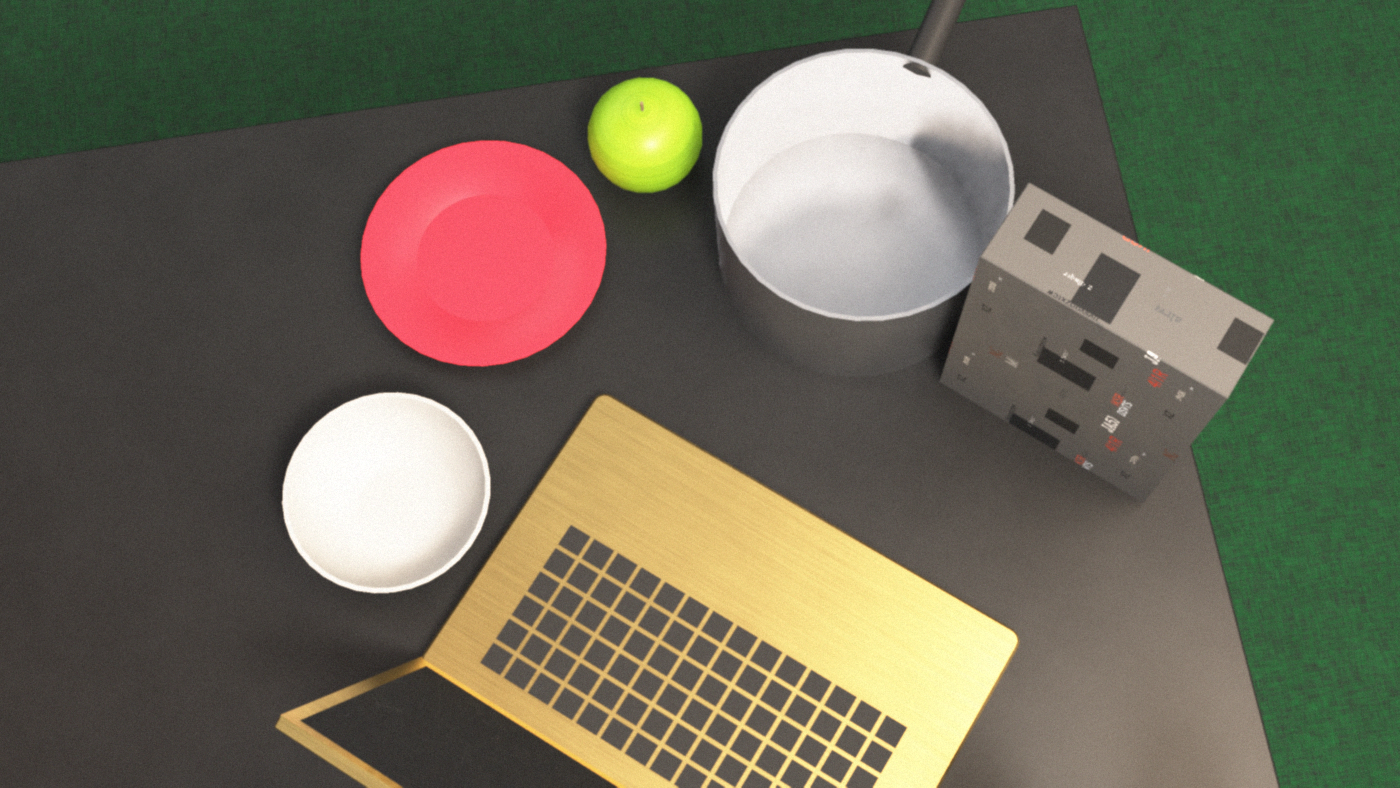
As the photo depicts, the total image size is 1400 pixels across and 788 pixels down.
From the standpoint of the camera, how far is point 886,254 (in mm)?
1271

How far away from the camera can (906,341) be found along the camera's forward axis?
46.75 inches

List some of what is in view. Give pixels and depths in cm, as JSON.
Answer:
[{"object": "box", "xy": [1097, 343], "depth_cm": 104.1}, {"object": "bowl", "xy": [386, 492], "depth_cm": 122.0}]

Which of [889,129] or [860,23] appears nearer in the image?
[889,129]

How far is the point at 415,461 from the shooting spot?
122.6cm

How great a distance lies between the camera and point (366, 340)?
4.139ft

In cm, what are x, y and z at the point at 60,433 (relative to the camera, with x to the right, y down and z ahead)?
(-45.2, 2.8, 124.3)

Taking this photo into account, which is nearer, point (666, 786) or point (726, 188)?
point (666, 786)

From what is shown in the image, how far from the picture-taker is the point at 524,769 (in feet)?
3.544

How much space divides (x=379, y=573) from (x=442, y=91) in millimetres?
1146

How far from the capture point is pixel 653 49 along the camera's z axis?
87.71 inches

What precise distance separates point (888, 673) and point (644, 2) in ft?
4.265

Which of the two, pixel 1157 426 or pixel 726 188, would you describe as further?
pixel 726 188

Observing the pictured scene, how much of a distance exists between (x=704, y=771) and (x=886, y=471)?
24.2cm

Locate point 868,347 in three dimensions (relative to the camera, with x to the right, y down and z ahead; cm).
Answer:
(11.3, -3.1, 118.6)

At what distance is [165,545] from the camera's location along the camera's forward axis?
121.4 centimetres

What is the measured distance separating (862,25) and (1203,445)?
676mm

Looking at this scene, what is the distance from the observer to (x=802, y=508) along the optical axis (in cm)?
120.2
